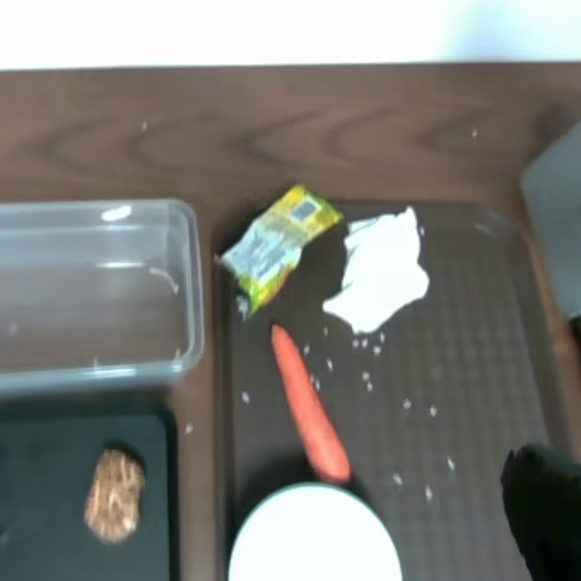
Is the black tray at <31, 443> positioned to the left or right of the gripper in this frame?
left
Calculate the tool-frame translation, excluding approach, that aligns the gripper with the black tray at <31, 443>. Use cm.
16.7 centimetres left / 23.7 centimetres down
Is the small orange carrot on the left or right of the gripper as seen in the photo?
right
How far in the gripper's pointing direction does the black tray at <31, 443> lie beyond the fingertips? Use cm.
26.5 centimetres
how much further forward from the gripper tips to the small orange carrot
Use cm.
25.9 centimetres
